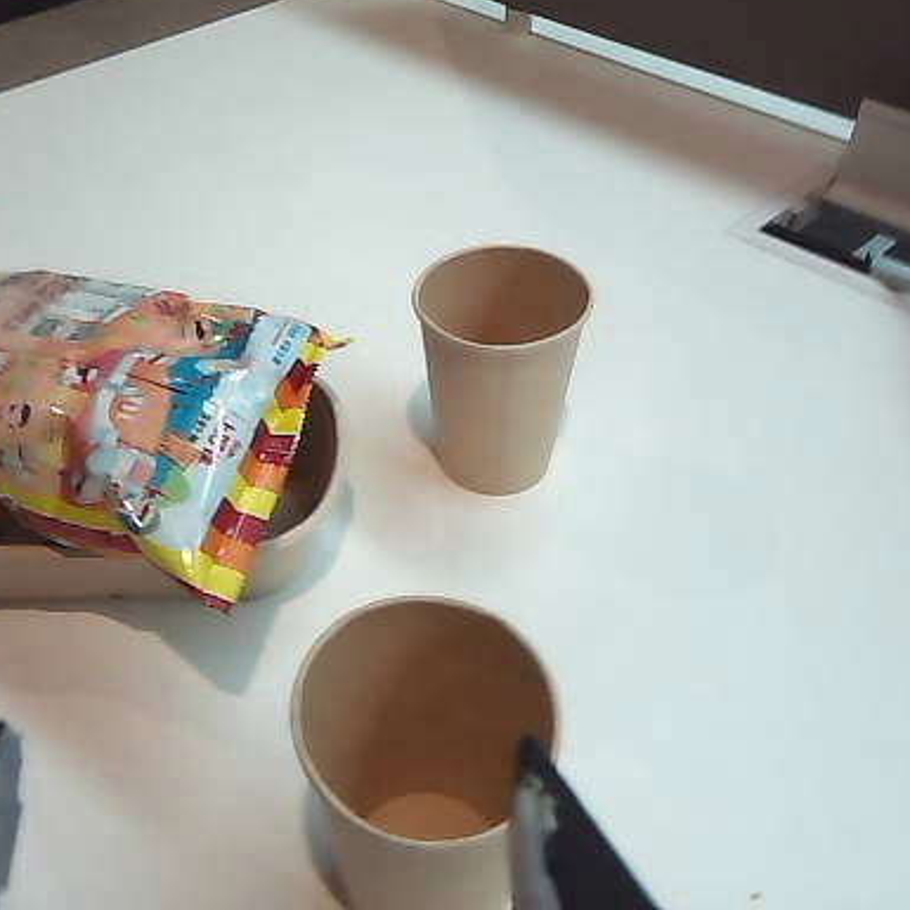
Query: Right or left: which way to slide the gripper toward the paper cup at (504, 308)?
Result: right
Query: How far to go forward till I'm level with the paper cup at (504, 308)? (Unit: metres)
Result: 0.355
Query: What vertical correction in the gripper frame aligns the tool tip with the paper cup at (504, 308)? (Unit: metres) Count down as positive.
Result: 0.157
